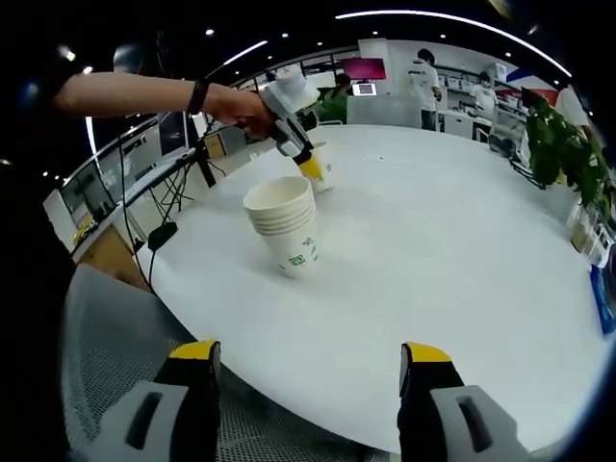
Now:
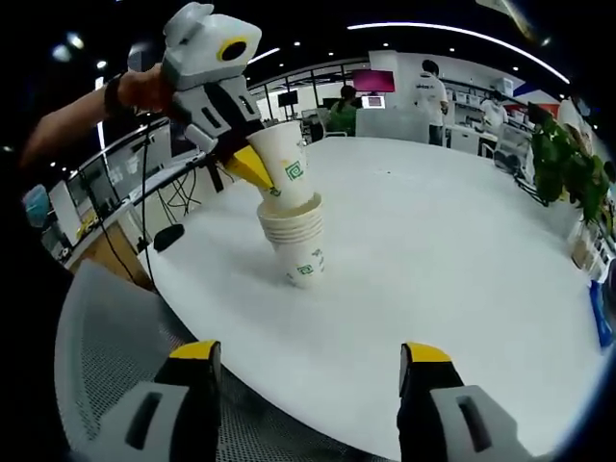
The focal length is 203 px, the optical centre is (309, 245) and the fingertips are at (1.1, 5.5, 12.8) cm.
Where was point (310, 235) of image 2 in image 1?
[299, 224]
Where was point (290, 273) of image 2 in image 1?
[282, 265]
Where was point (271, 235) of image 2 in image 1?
[260, 226]
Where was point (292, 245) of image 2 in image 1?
[281, 236]
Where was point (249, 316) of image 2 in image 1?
[245, 310]
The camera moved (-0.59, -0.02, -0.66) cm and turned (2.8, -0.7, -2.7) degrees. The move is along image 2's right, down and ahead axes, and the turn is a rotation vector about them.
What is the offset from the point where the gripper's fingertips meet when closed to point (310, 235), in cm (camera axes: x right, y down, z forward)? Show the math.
Match in image 1: (299, 224)
Lens distortion: small
Corrected for the turn = (299, 224) rotated by (-2.8, 0.7, 2.7) degrees = (302, 234)
Disparity in x = 302 − 310 = -8 px, too small to triangulate
Depth ≈ 21.2 cm
Right of the camera = (x − centre x) × depth ÷ focal length = (310 − 309) × 21.2 ÷ 203 = 0.1 cm
Down from the camera = (y − centre y) × depth ÷ focal length = (235 − 245) × 21.2 ÷ 203 = -1.0 cm
From the fingertips = (right, down, depth) − fingertips = (0.1, -1.0, 21.2) − (1.1, 5.5, 12.8) = (-1.0, -6.5, 8.4) cm
Between the fingers? no
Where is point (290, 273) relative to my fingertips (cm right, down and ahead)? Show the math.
Match in image 1: (282, 265)
Lens distortion: small
Corrected for the turn = (282, 265) rotated by (-2.8, 0.7, 2.7) degrees = (283, 274)
Disparity in x = 283 − 290 = -7 px, too small to triangulate
Depth ≈ 25.7 cm
Right of the camera = (x − centre x) × depth ÷ focal length = (290 − 309) × 25.7 ÷ 203 = -2.4 cm
Down from the camera = (y − centre y) × depth ÷ focal length = (273 − 245) × 25.7 ÷ 203 = 3.5 cm
From the fingertips = (right, down, depth) − fingertips = (-2.4, 3.5, 25.7) − (1.1, 5.5, 12.8) = (-3.5, -2.0, 12.9) cm
Between the fingers? no
